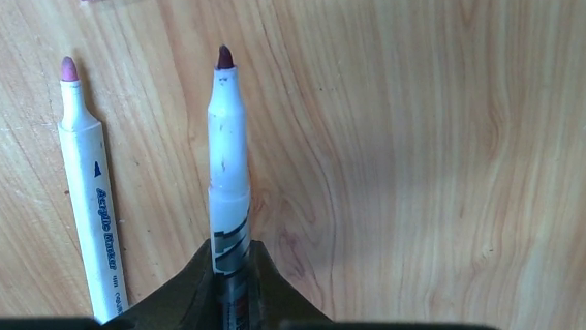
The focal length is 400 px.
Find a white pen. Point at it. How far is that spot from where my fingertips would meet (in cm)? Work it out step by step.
Where the fingertips would meet: pixel (234, 250), depth: about 14.9 cm
White pen: pixel (82, 132), depth: about 11.8 cm
Ahead = object depth - fingertip depth = 11.8 - 14.9 = -3.1 cm
Right of the fingertips: about -4.4 cm
Down from the fingertips: about -3.8 cm
Distance = sqrt(ahead^2 + right^2 + down^2) = sqrt((-3.1)^2 + (-4.4)^2 + (-3.8)^2) = 6.6 cm
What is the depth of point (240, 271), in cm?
11.8
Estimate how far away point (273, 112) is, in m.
0.129
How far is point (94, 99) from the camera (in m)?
0.122
